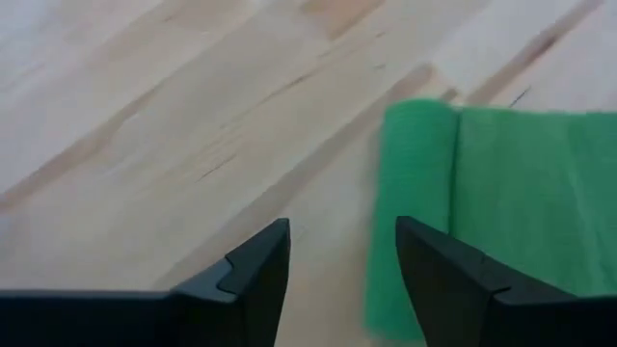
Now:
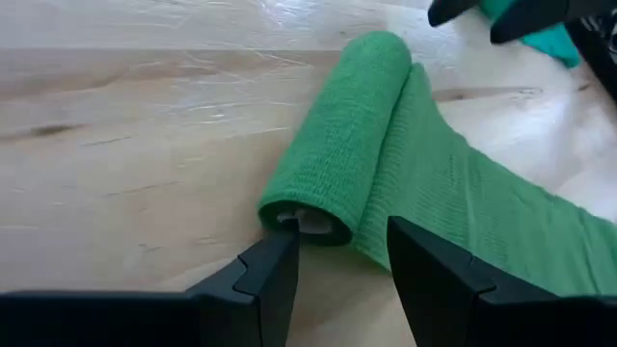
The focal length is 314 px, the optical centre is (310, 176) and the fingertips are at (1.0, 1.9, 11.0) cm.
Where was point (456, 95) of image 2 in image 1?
[547, 41]
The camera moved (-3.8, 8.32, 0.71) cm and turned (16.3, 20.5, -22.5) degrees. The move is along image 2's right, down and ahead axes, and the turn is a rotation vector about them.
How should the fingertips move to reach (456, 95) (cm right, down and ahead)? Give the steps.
In image 1: (547, 41)
Lens distortion: small
Without the rotation = (547, 41) rotated by (-16.3, -20.5, 22.5) degrees = (410, 210)
Shift in y = 210 − 95 = 115 px
Pixels from centre = 210 − 176 = 34 px
Depth = (focal length × move down − pixels from centre × move ahead) ÷ shift = (314 × 8.32 − 34 × 0.71) ÷ 115 = (2612.48 − 24.14) ÷ 115 = 2588.34 ÷ 115 = 22.5 cm
Right of the camera = (x − centre x) × depth ÷ focal length = (456 − 310) × 22.5 ÷ 314 = 10.5 cm
Down from the camera = (y − centre y) × depth ÷ focal length = (95 − 176) × 22.5 ÷ 314 = -5.8 cm
From the fingertips = (right, down, depth) − fingertips = (10.5, -5.8, 22.5) − (1.0, 1.9, 11.0) = (9.5, -7.7, 11.5) cm
Between the fingers? no
